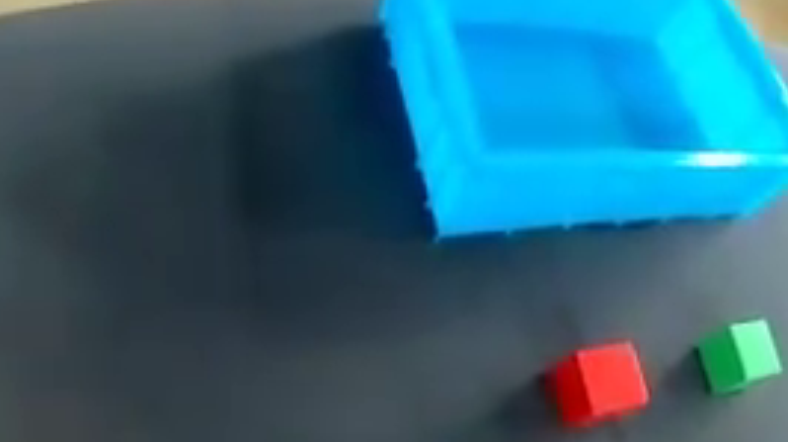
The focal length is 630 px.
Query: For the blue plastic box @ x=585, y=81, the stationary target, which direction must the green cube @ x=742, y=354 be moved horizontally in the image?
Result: left
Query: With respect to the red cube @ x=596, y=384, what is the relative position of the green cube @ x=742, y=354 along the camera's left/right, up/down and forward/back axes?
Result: right: 8.2 cm, up: 1.0 cm, forward: 3.0 cm
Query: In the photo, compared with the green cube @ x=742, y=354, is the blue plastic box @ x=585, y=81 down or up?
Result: up
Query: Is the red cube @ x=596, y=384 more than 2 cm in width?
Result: yep
